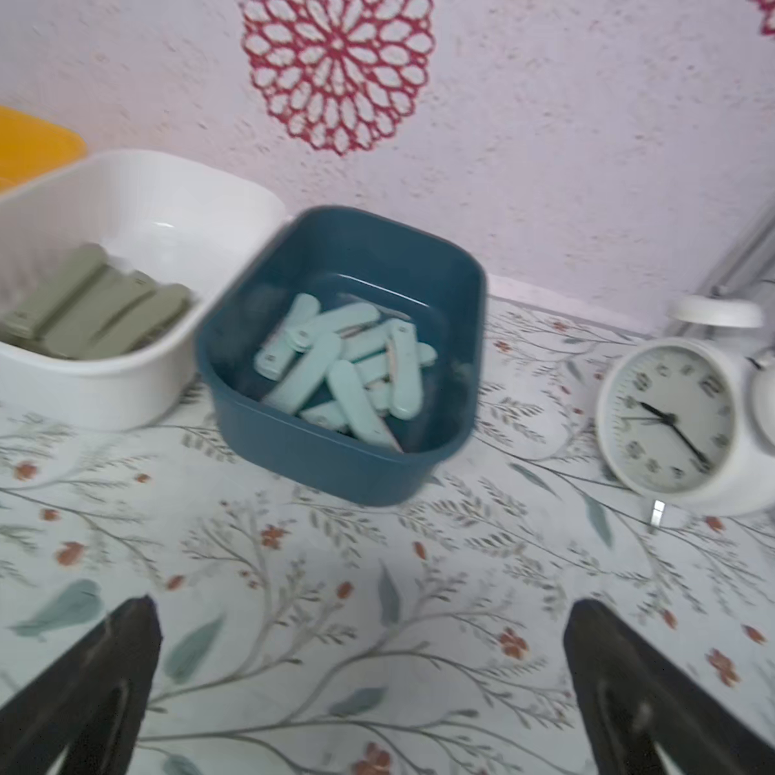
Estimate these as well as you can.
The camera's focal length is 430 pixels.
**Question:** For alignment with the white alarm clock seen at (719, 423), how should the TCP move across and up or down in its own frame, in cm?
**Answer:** Right by 21.3 cm, then down by 5.1 cm.

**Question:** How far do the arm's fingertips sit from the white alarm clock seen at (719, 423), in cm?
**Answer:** Approx. 27.2 cm.

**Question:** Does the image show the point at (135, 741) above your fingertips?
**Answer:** No.

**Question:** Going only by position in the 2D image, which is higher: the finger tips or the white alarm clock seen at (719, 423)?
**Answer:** The white alarm clock seen at (719, 423).

